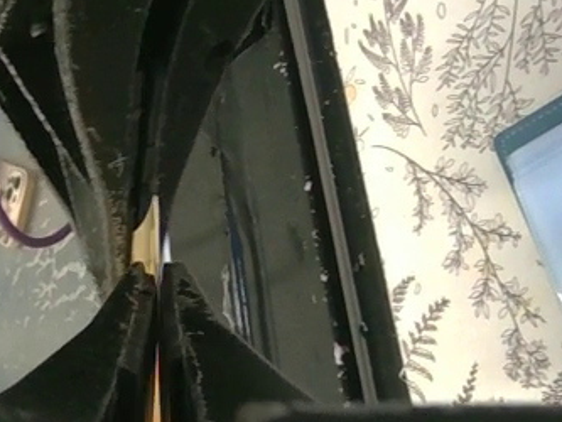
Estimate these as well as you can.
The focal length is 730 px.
Q1. For this image, is the camera closer to point (x=449, y=265) or not, when compared with point (x=149, y=282)?
A1. No

Q2. In three-dimensional space, how far apart are point (x=409, y=378) and point (x=517, y=37)? A rough figure will do. Tell me briefly.
A2. Going straight from point (x=409, y=378) to point (x=517, y=37) covers 15 cm.

Q3. Out of point (x=549, y=269) and point (x=409, y=378), which one is the farther away? Tell me briefly.
A3. For point (x=549, y=269) versus point (x=409, y=378), the deeper object is point (x=409, y=378).

Q4. How far does the camera sit from point (x=517, y=37)? A rough figure will do. Tell me briefly.
A4. The camera sees point (x=517, y=37) at a depth of 32 cm.

